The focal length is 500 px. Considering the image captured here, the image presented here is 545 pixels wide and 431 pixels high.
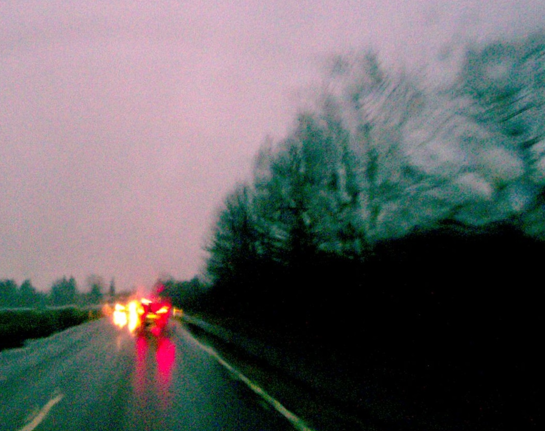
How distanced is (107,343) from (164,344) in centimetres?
647

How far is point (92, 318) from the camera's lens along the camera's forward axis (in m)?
46.6

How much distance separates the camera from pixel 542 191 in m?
13.7

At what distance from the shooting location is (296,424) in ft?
20.4

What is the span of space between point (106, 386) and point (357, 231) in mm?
15629

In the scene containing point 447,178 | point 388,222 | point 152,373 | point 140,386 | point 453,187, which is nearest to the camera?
point 140,386

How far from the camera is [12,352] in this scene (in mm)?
15342

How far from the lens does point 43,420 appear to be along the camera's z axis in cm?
581

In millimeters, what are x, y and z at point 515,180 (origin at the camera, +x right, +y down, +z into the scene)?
(6512, -784, 16611)

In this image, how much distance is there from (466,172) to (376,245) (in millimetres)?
4533

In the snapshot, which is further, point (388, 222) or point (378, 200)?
point (388, 222)

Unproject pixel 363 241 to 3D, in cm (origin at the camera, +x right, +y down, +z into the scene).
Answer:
(330, 110, 2086)

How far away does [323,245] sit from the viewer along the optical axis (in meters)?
22.6

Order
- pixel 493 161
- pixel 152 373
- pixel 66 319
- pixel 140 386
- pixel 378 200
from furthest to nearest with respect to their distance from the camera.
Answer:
1. pixel 66 319
2. pixel 378 200
3. pixel 152 373
4. pixel 493 161
5. pixel 140 386

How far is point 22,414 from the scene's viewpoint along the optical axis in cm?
573

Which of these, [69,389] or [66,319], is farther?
[66,319]

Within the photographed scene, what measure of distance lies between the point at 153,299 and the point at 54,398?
52.4 ft

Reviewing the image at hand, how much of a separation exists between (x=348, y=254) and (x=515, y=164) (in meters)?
7.19

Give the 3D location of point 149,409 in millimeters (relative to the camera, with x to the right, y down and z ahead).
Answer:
(-1692, 2690, 6576)

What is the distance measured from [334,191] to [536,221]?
397 inches

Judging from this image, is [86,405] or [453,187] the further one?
[453,187]

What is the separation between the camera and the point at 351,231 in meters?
21.4

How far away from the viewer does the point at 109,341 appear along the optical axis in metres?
17.7
